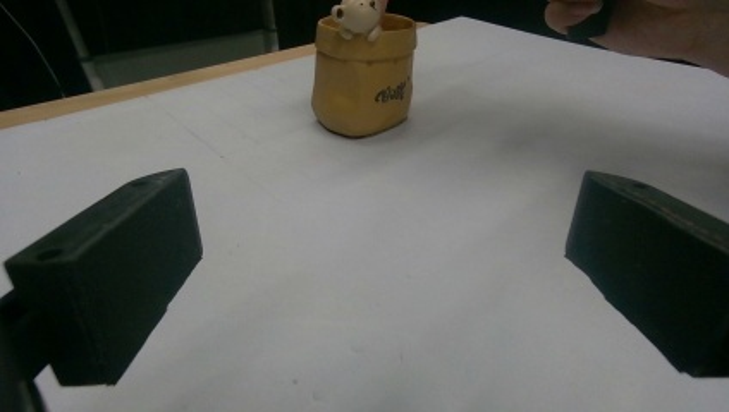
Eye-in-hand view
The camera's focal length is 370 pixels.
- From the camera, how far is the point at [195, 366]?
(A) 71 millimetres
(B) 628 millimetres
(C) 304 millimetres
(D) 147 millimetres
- (D) 147 millimetres
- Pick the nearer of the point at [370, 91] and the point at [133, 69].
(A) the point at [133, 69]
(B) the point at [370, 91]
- (B) the point at [370, 91]
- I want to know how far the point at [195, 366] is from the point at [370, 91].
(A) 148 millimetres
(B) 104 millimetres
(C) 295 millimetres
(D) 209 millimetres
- (D) 209 millimetres
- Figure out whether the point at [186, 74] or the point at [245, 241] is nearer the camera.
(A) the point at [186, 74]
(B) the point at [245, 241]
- (B) the point at [245, 241]
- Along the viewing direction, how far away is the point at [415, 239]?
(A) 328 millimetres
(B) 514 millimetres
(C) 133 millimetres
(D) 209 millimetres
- (D) 209 millimetres
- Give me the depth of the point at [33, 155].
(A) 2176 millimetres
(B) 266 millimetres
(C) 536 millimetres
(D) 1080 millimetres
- (B) 266 millimetres
